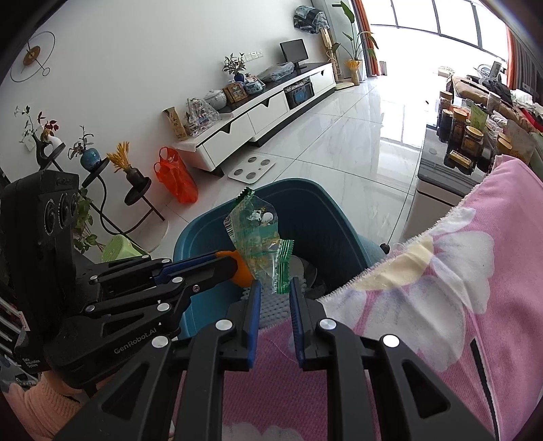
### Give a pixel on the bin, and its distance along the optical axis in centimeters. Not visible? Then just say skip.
(193, 237), 25.8 cm

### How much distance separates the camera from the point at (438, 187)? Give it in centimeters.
about 48.8 cm

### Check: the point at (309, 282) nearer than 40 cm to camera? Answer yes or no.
yes

